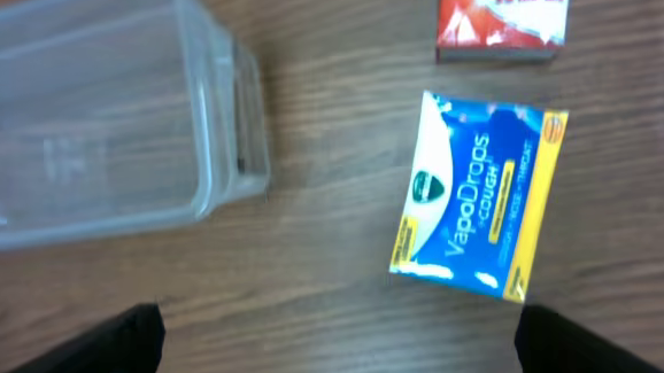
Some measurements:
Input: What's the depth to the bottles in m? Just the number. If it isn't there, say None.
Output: None
Input: What's the length of the vector from the surface at (477, 277) to the surface at (454, 149) in m? Just the number.
Output: 0.077
